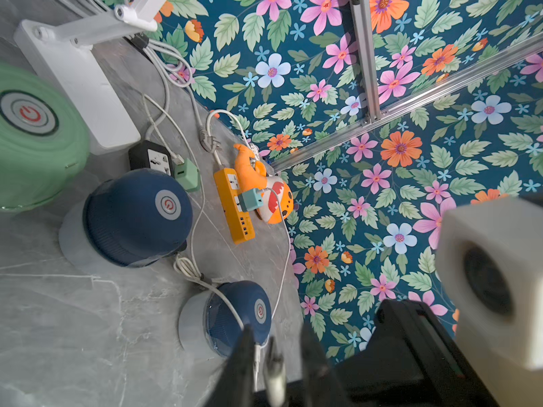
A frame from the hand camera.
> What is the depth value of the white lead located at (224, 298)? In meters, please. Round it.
0.29
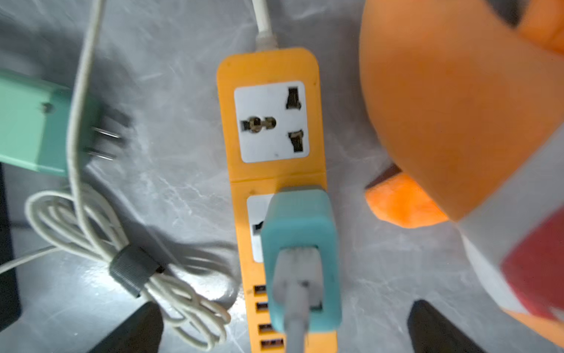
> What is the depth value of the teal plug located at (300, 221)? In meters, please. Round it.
0.09
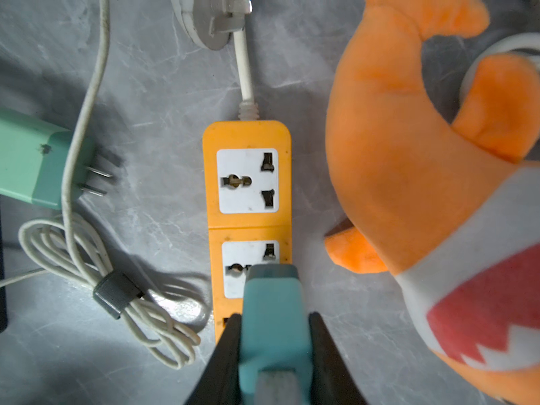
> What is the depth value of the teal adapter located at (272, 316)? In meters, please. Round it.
0.08
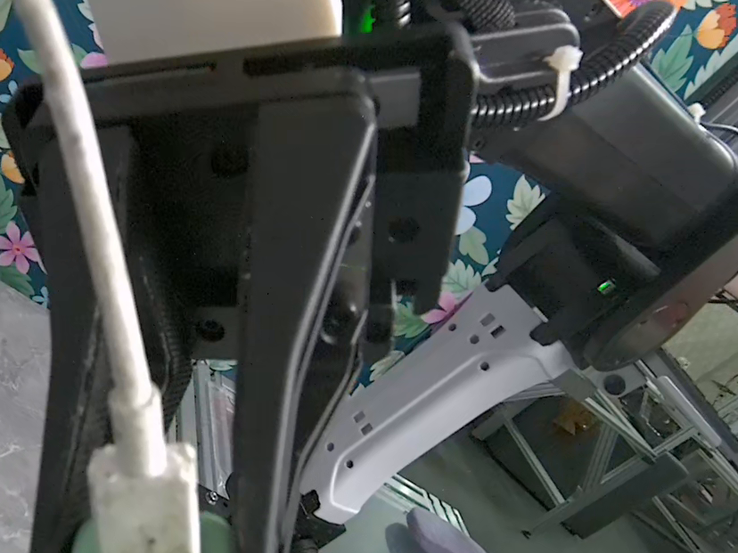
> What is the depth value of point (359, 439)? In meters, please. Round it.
0.44
